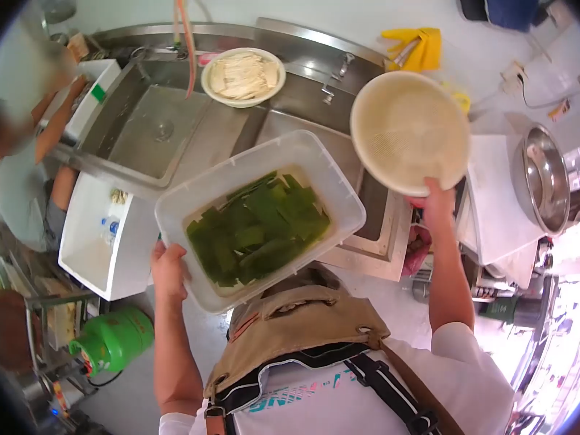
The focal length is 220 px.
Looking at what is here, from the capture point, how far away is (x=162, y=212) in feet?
1.200

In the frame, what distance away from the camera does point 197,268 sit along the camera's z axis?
44.0 cm

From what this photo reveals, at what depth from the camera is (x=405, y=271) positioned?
3.913 feet

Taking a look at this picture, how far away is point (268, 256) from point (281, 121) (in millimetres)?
693

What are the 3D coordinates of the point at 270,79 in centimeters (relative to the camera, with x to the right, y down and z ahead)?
(-6.0, -40.3, 56.5)

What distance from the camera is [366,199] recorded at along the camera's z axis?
0.814 meters

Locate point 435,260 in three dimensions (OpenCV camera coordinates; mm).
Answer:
(277, 85, 356)

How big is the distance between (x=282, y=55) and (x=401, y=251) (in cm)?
79.4

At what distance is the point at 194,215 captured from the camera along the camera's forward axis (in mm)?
501

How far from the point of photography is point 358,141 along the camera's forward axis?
0.450m

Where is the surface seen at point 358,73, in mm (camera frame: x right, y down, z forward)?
(243, -515, 651)

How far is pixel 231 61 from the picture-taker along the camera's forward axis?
0.547m

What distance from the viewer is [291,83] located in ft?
2.572

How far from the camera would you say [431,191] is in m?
0.365
